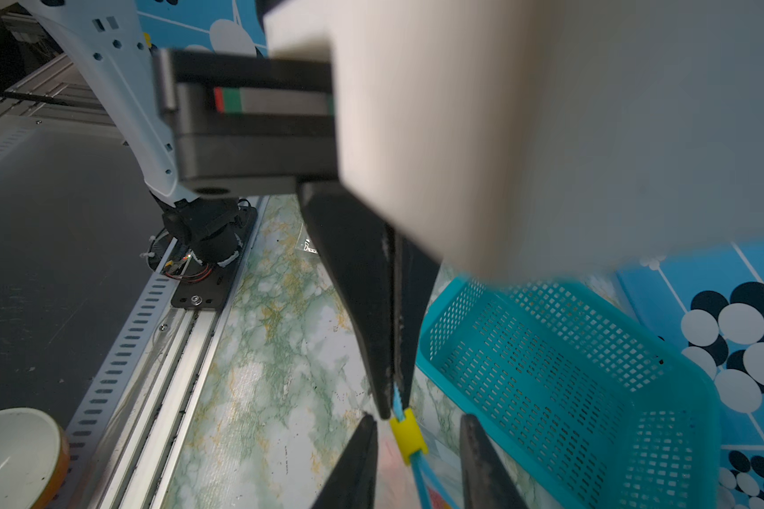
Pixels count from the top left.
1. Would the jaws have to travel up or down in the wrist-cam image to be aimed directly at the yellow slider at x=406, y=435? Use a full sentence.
In the wrist camera image, pointing straight at the yellow slider at x=406, y=435 requires the gripper to move down.
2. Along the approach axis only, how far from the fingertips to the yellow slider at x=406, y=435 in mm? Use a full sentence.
The gripper's remaining advance to be level with the yellow slider at x=406, y=435 is 7 millimetres.
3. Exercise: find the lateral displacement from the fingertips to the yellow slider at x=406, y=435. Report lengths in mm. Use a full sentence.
The left-right offset of the yellow slider at x=406, y=435 with respect to the end effector is 2 millimetres to the left.
